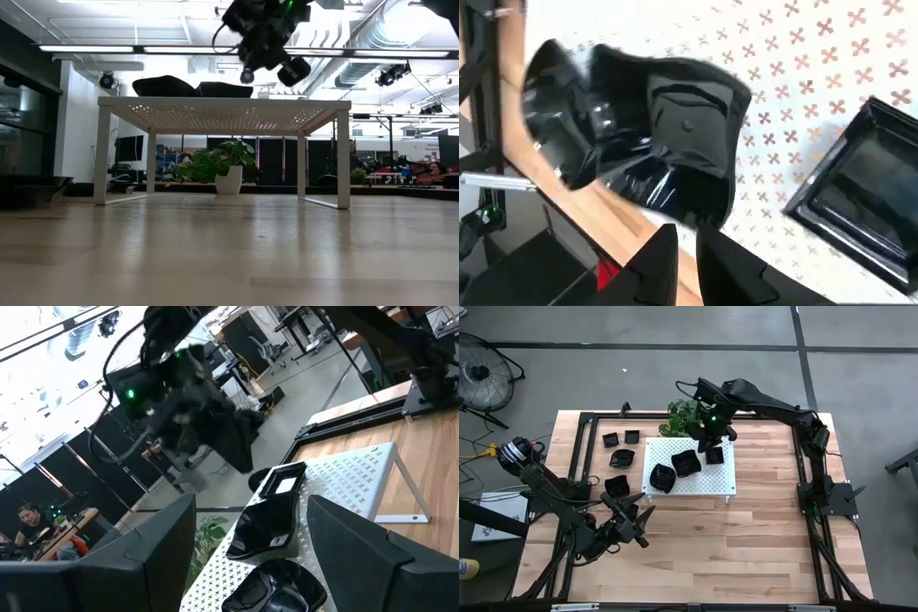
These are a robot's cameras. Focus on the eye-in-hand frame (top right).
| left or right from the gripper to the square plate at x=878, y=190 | right |
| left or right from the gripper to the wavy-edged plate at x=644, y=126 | left |
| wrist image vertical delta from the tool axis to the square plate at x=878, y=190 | up: 0.007 m |
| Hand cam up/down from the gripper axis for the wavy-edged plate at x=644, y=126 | up |
